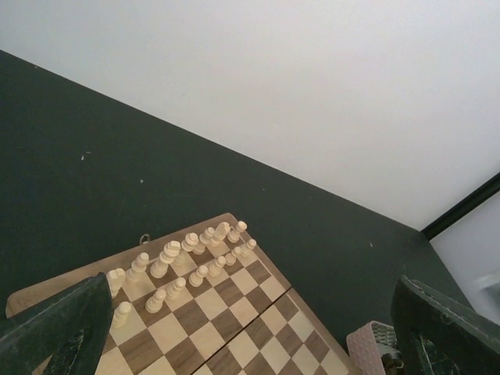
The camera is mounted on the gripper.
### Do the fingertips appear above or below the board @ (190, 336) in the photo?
above

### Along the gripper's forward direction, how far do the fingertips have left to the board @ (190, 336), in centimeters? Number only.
13.9

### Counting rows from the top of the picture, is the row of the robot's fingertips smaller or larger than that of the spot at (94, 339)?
smaller

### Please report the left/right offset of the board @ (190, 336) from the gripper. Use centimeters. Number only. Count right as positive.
-6.4

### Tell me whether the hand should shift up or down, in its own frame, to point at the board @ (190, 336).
down

